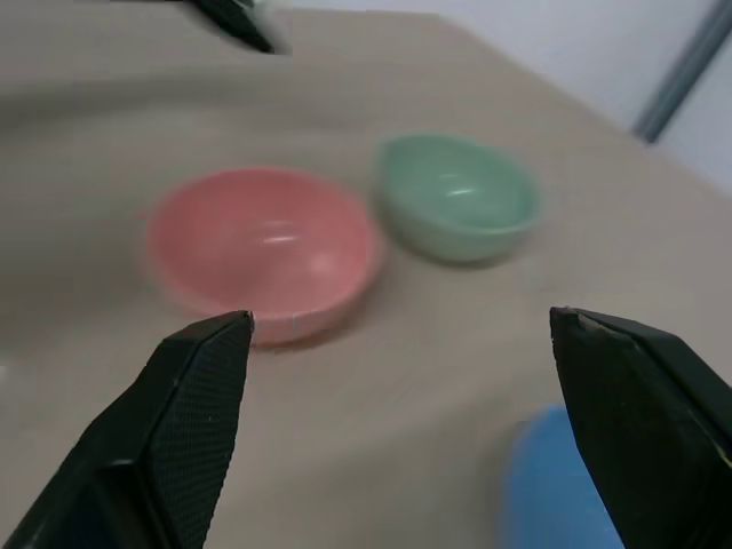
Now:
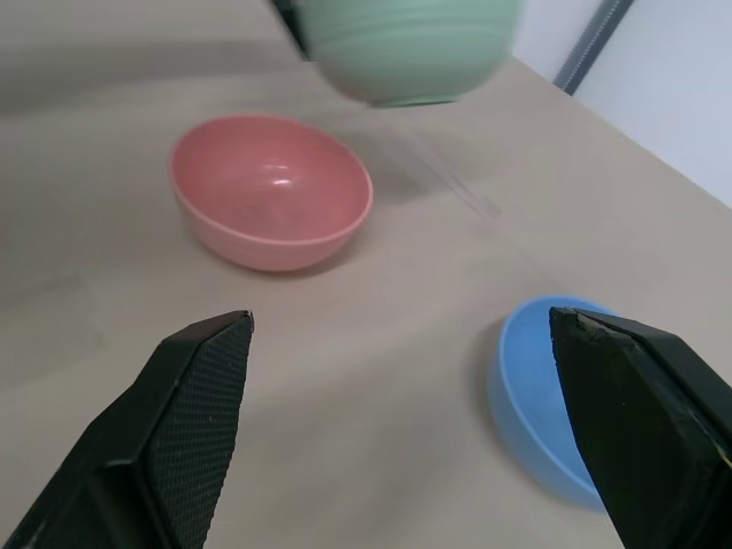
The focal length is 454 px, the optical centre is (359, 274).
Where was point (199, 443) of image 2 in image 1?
on the gripper
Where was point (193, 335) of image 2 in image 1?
on the gripper
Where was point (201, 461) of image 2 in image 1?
on the gripper
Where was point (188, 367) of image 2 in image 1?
on the gripper
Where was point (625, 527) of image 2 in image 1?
on the gripper
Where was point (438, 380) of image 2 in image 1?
[445, 494]
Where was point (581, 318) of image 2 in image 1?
on the gripper
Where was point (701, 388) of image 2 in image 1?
on the gripper
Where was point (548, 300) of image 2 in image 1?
hidden
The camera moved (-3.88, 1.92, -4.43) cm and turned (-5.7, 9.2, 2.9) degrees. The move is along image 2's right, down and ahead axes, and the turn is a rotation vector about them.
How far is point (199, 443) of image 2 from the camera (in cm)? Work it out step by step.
Same point in image 1: it moves with the camera, so can't triangulate
Depth by eye ≈ 7.1 cm
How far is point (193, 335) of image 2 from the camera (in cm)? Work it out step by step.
Same point in image 1: it moves with the camera, so can't triangulate
Depth by eye ≈ 7.8 cm
